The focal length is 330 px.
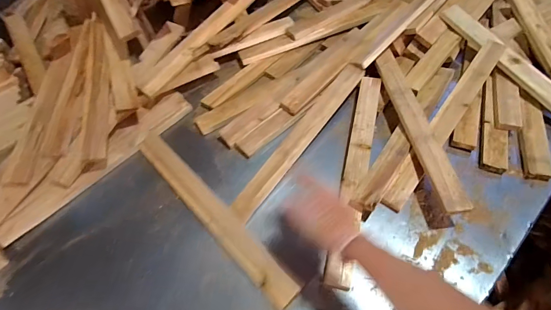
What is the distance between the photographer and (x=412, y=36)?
34.07 inches

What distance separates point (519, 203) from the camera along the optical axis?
0.664 metres

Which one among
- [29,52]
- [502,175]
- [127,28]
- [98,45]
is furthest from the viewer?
[29,52]

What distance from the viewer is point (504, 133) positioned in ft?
2.395

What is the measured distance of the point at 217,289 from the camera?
0.633 metres

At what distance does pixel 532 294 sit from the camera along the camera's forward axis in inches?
43.37

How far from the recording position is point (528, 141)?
28.11 inches

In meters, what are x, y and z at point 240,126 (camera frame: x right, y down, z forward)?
(-0.085, -0.072, 0.817)

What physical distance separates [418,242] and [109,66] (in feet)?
2.739

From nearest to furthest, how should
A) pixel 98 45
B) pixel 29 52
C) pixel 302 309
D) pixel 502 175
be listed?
pixel 302 309, pixel 502 175, pixel 98 45, pixel 29 52

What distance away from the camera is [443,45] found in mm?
851

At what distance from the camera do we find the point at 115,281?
66.4cm

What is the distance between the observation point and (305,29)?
946 mm

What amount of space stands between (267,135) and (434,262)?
0.448m

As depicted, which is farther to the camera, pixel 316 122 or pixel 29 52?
pixel 29 52

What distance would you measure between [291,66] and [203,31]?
0.868ft

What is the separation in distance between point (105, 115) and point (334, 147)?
550mm

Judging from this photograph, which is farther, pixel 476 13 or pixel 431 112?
pixel 476 13

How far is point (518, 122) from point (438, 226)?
333 millimetres

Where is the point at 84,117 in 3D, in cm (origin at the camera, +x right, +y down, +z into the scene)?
(-44.7, -8.9, 79.6)

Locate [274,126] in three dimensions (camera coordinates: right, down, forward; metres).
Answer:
(0.000, -0.071, 0.799)

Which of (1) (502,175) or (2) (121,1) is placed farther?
(2) (121,1)

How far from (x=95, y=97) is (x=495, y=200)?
94.8 centimetres
